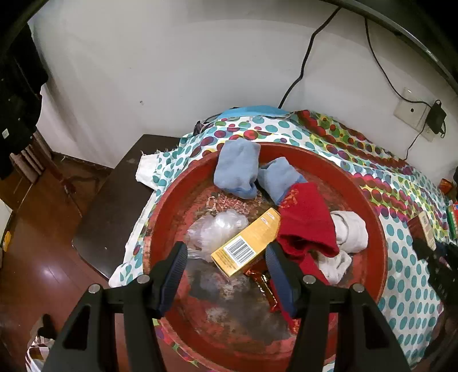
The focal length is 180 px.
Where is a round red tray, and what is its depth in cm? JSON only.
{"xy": [223, 323], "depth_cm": 16.7}
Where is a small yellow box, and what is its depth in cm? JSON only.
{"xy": [236, 255], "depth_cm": 16.5}
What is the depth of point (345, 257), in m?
0.168
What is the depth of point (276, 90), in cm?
33.9
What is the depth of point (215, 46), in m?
0.288
